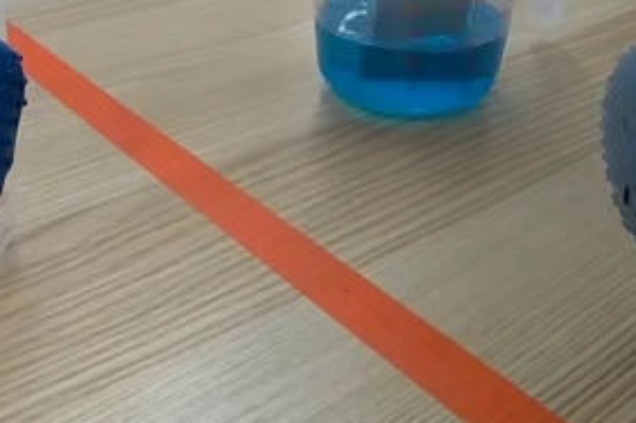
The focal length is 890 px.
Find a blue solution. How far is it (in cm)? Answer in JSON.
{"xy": [431, 73], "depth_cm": 34.6}
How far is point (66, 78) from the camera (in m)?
0.397
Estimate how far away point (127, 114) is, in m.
0.367
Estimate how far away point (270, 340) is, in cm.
24.3
